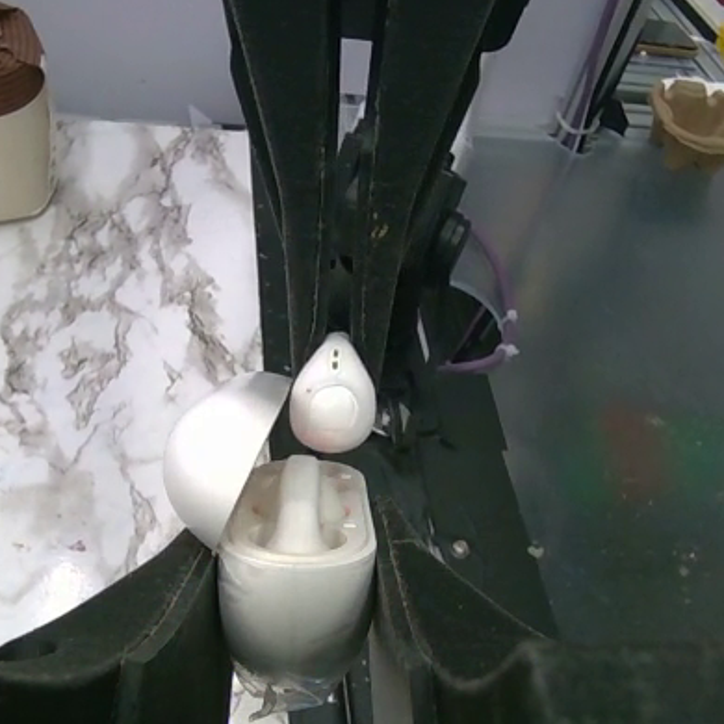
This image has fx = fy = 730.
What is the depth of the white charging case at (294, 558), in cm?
10.9
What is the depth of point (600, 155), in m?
0.729
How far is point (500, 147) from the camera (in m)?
0.706
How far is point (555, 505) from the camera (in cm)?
46.2
